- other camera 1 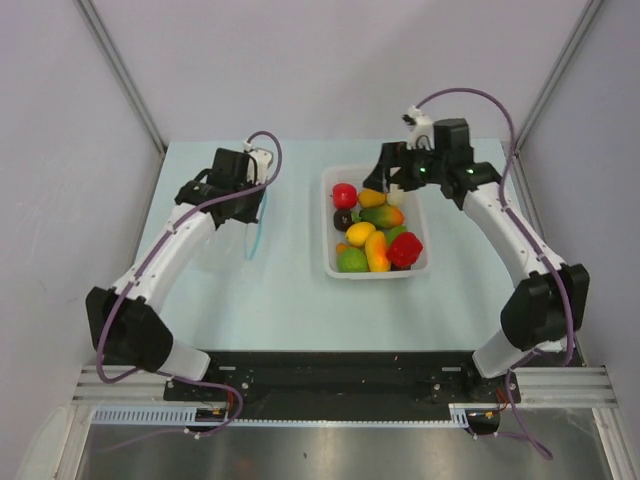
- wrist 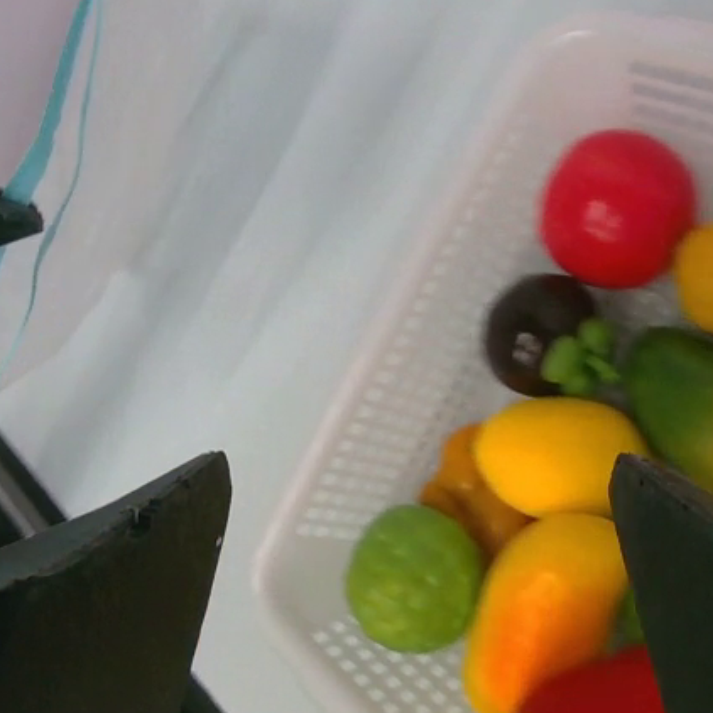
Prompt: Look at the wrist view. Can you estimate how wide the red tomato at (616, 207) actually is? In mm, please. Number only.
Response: 69

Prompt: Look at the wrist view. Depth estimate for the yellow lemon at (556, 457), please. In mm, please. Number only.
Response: 316

